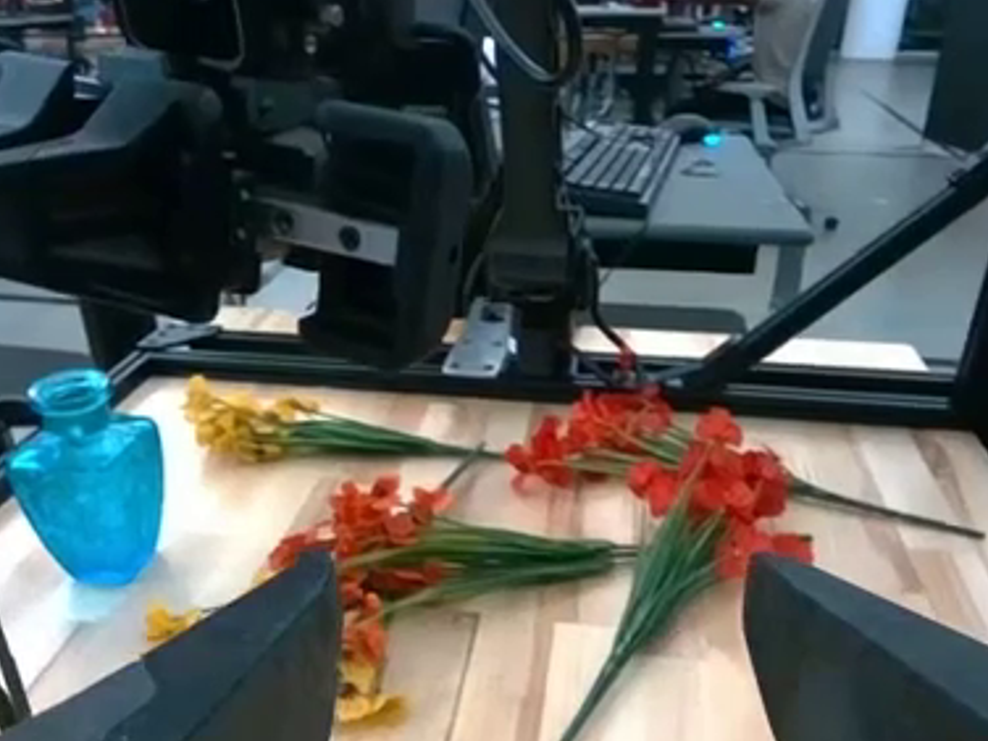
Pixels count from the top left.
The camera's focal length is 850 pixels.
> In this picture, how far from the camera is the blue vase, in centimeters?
49.1 cm
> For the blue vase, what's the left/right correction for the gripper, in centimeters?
Left 23.2 cm
